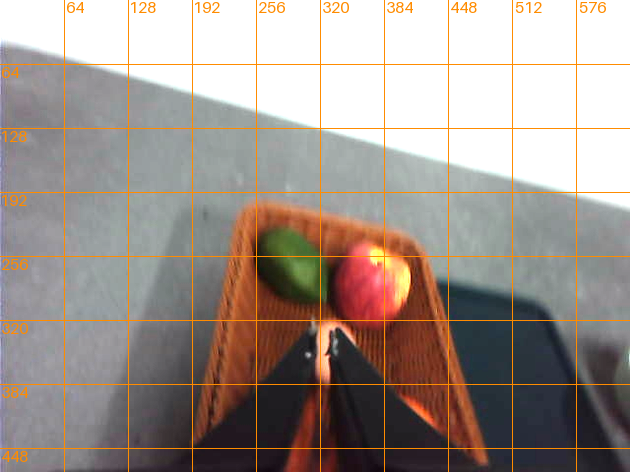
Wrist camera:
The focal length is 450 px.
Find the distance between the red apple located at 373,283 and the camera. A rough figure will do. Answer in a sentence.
Looking through the camera, the red apple located at 373,283 is about 388 mm away.

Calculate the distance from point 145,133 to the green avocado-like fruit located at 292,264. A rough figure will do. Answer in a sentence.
The real-world distance between point 145,133 and the green avocado-like fruit located at 292,264 is approximately 309 mm.

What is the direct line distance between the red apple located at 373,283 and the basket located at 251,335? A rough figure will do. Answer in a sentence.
The basket located at 251,335 lies at a distance from the red apple located at 373,283 of about 113 mm.

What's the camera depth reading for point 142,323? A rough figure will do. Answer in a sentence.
Judging by eye, point 142,323 is 380 mm from the camera.

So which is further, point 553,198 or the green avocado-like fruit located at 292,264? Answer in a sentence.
Of point 553,198 and the green avocado-like fruit located at 292,264, the one farther from the camera is point 553,198.

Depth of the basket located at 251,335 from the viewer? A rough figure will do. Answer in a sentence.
The distance between the lens and the basket located at 251,335 is 379 mm.

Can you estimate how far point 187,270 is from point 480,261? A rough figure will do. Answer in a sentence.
Between point 480,261 and point 187,270, the distance is 377 mm.

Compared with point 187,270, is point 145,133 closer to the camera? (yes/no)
no

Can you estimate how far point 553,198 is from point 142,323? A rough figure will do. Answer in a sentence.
Going straight from point 142,323 to point 553,198 covers 726 mm.

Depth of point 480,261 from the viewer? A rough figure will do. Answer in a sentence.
The estimated depth of point 480,261 from the camera is 598 mm.

